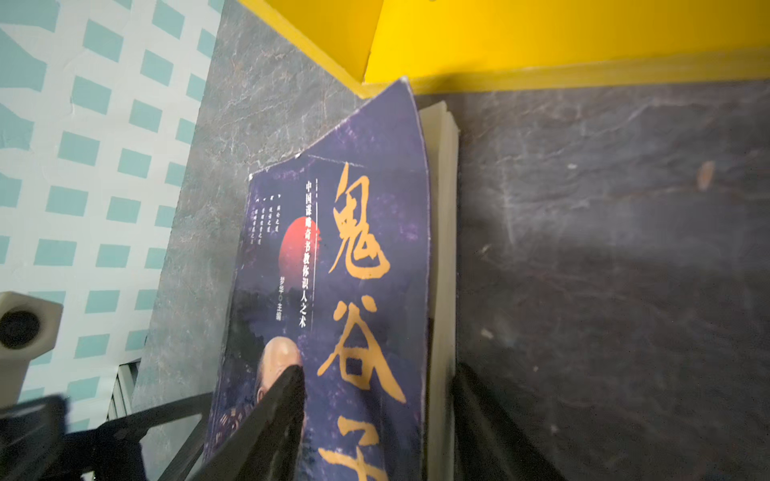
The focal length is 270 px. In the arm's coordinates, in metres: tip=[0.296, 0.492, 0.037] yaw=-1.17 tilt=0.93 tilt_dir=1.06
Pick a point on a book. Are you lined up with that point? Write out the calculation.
Book: at (338, 284)
Spot straight below the gripper: (376, 383)
Error right in the picture ≈ -0.021 m
Error up in the picture ≈ 0.033 m
Picture right, in the arm's axes = (cos(yaw), sin(yaw)) = (cos(-1.17), sin(-1.17)) = (0.390, -0.921)
Picture up, in the arm's axes = (-sin(yaw), cos(yaw)) = (0.921, 0.390)
Move = error right × picture right + error up × picture up = -0.021 × (0.390, -0.921) + 0.033 × (0.921, 0.390) = (0.022, 0.032) m
New position = tip + move = (0.296, 0.492) + (0.022, 0.032) = (0.318, 0.524) m
Length of the move = √(0.022² + 0.032²) = 0.039 m
Lined up (within 0.02 m)? 0.039 ≥ 0.02, so no
